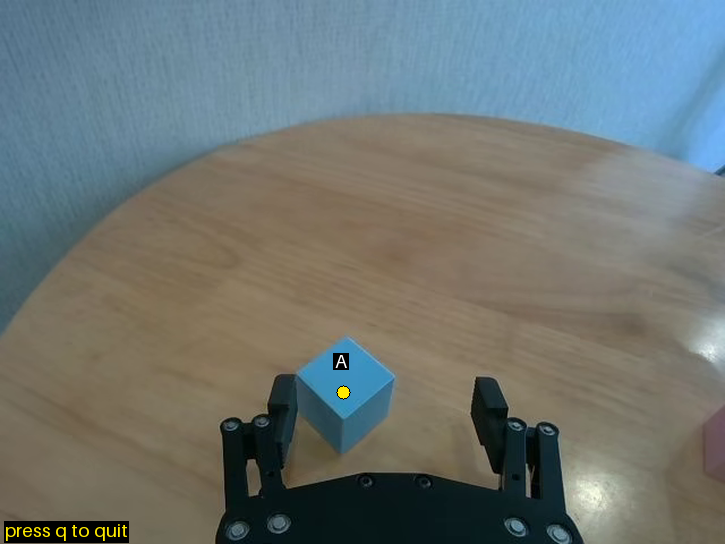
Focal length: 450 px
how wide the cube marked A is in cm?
4.2 cm
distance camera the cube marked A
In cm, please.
17.9 cm
